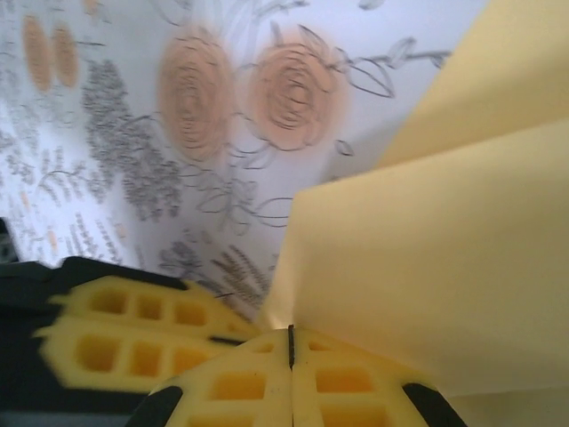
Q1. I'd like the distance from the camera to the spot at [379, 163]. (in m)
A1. Approximately 0.076 m.

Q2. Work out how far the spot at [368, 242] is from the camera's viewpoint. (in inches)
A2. Approximately 2.7 in.

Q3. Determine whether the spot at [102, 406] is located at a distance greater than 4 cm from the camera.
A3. Yes.

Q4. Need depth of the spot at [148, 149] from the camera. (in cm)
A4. Approximately 13.7 cm.

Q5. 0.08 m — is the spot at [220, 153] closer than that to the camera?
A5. No.

